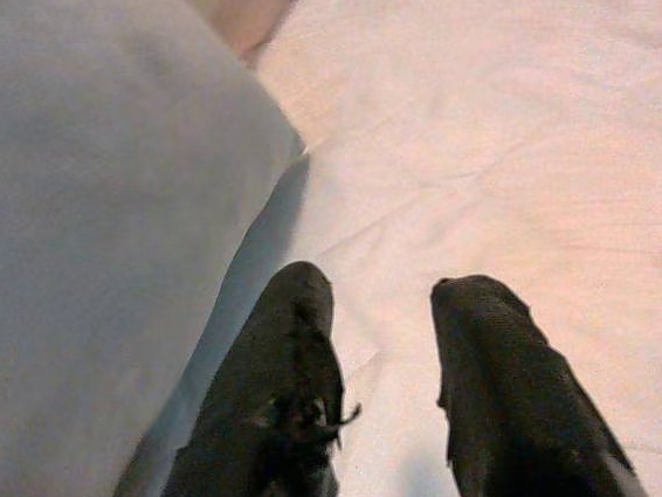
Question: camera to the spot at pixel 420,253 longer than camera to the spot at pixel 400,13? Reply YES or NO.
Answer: NO

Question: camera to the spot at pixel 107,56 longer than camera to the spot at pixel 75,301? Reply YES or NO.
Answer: YES

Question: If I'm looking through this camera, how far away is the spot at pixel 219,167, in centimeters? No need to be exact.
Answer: 27 cm

